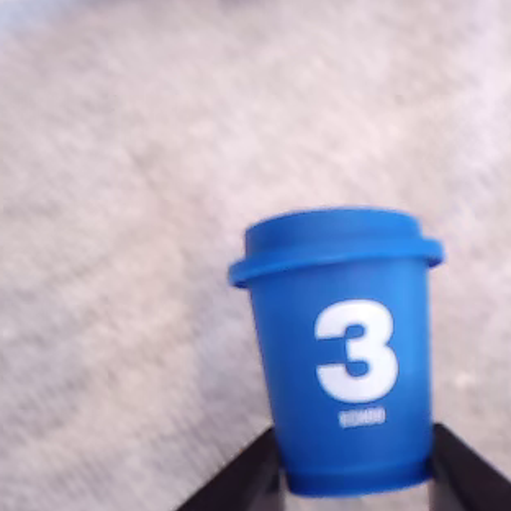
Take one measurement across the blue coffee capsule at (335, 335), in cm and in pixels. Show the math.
Actual size ≈ 4.3 cm
Edges: (335, 208), (335, 497)
Size in the image = 497 − 208 = 289 px
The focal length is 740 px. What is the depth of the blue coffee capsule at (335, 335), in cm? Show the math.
Depth = focal length × actual size ÷ size in the image = 740 × 4.3 ÷ 289 = 11.0 cm
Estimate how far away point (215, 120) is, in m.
0.168
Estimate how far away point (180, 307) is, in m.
0.163
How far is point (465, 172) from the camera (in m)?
0.174
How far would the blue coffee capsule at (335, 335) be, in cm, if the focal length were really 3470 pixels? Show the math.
Depth = focal length × actual size ÷ size in the image = 3470 × 4.3 ÷ 289 = 51.6 cm
